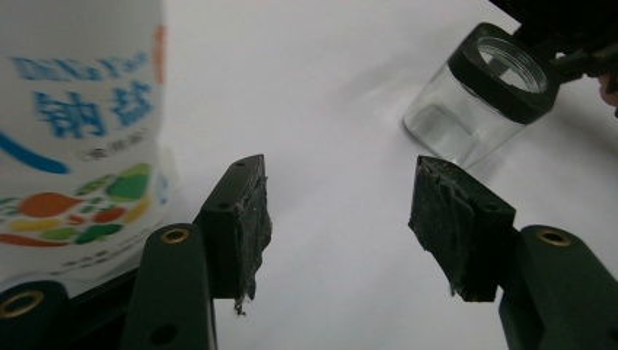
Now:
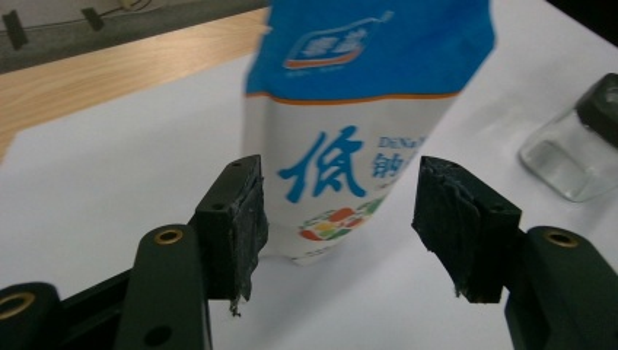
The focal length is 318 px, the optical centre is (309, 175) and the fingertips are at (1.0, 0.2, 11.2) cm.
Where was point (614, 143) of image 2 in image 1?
[494, 104]
